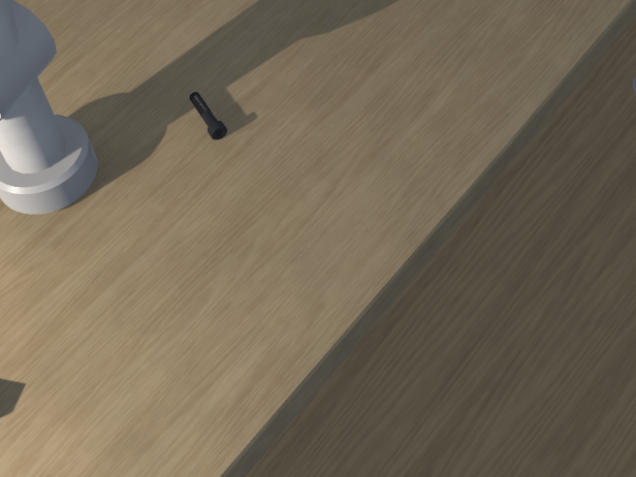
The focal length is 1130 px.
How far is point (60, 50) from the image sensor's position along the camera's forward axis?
3.486 feet

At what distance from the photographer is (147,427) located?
811 millimetres

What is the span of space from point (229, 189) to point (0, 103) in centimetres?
20.1

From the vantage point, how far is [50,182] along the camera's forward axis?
0.92m

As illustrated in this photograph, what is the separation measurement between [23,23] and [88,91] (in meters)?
0.19

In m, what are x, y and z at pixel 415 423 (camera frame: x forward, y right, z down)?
(1.583, 0.136, 0.258)

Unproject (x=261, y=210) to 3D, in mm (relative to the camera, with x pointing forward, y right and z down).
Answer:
(917, -46, -23)

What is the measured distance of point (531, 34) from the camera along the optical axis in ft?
3.27

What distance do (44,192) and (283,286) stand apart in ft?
0.71

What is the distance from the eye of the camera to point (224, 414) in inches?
31.87

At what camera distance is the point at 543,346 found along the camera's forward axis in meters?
1.63

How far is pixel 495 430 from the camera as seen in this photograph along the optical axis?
1563 millimetres

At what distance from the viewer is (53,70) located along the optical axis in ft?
3.43

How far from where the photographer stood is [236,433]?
2.623 feet

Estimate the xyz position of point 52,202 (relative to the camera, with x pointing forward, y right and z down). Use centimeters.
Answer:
(93.0, -22.0, -2.9)
